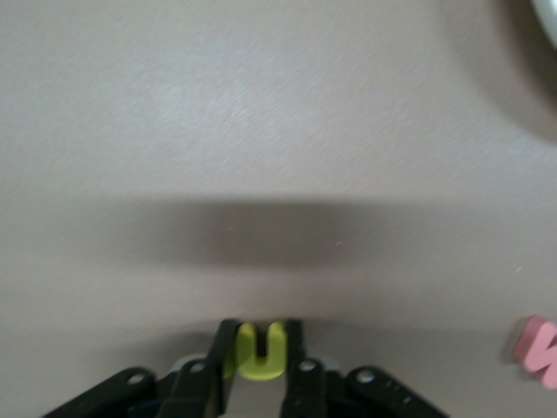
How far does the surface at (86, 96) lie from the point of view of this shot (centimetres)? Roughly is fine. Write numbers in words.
Fourteen centimetres.

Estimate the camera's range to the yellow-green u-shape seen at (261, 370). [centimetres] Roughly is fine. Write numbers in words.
Fifteen centimetres.

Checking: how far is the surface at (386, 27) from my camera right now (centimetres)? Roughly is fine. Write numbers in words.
Fourteen centimetres.

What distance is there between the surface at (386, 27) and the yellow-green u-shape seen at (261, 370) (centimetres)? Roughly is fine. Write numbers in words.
Sixteen centimetres.

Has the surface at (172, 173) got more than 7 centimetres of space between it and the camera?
Yes.

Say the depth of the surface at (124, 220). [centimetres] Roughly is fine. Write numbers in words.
Fifteen centimetres.

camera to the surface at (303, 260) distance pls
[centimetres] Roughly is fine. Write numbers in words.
Fifteen centimetres.

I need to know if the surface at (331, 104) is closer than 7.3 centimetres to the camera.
No.

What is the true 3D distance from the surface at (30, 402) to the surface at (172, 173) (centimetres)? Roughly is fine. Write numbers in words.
Thirteen centimetres.

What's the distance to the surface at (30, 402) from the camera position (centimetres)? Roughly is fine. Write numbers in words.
Fifteen centimetres.

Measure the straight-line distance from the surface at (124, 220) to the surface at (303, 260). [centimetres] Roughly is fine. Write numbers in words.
Eight centimetres.

